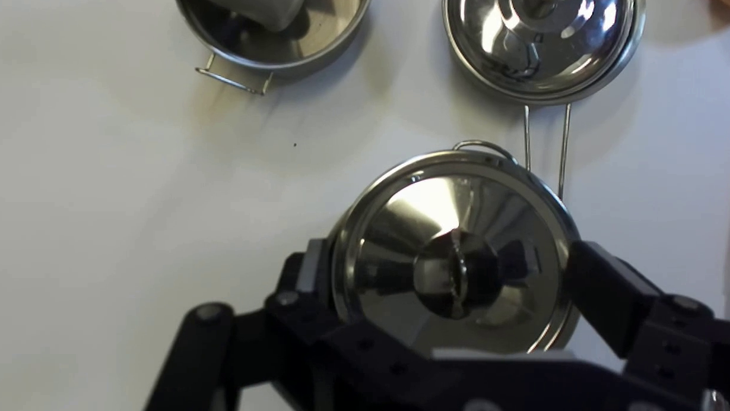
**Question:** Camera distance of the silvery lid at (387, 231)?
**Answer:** 16.0 cm

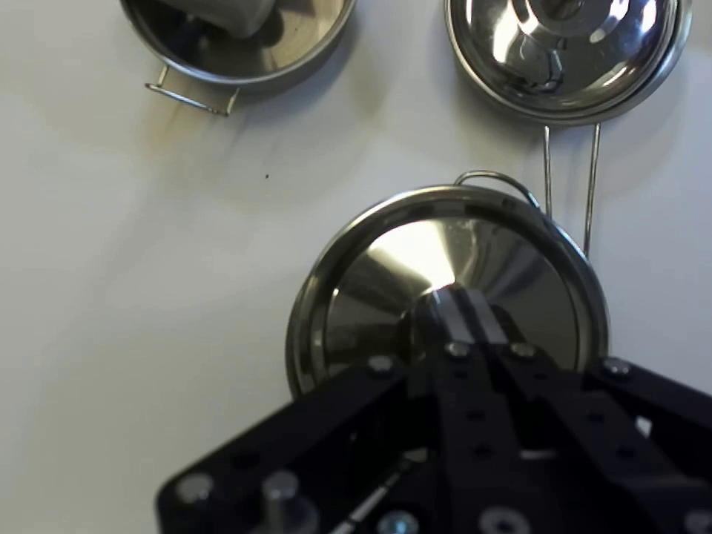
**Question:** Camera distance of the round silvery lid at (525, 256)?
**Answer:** 18.3 cm

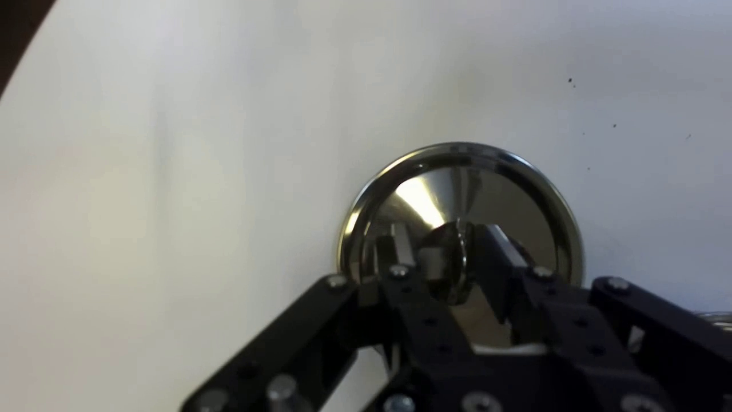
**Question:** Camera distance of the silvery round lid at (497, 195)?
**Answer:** 16.3 cm

